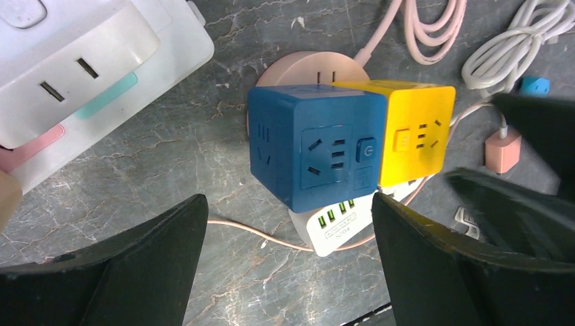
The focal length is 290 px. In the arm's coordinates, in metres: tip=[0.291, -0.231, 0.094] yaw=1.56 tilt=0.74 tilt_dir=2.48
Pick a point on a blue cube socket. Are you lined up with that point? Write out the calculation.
Blue cube socket: at (316, 155)
Where the gripper would land, going straight down: (283, 196)
Offset right in the image ≈ 0.014 m
Offset up in the image ≈ 0.022 m
Image right, in the arm's axes = (cos(yaw), sin(yaw)) = (cos(1.56), sin(1.56)) = (0.011, 1.000)
Image up, in the arm's axes = (-sin(yaw), cos(yaw)) = (-1.000, 0.011)
Move = offset right × image right + offset up × image up = 0.014 × (0.011, 1.000) + 0.022 × (-1.000, 0.011) = (-0.022, 0.014) m
New position = tip + move = (0.291, -0.231) + (-0.022, 0.014) = (0.269, -0.217) m
Length of the move = √((-0.022)² + 0.014²) = 0.026 m
Lined up (within 0.02 m)? 0.026 ≥ 0.02, so no
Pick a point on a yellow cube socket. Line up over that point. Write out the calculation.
Yellow cube socket: at (414, 139)
Where the gripper would land, going straight down: (283, 196)
Offset right in the image ≈ 0.084 m
Offset up in the image ≈ 0.022 m
Image right, in the arm's axes = (cos(yaw), sin(yaw)) = (cos(1.56), sin(1.56)) = (0.011, 1.000)
Image up, in the arm's axes = (-sin(yaw), cos(yaw)) = (-1.000, 0.011)
Move = offset right × image right + offset up × image up = 0.084 × (0.011, 1.000) + 0.022 × (-1.000, 0.011) = (-0.021, 0.084) m
New position = tip + move = (0.291, -0.231) + (-0.021, 0.084) = (0.270, -0.147) m
Length of the move = √((-0.021)² + 0.084²) = 0.087 m
Lined up before moving (within 0.02 m)? 0.087 ≥ 0.02, so no
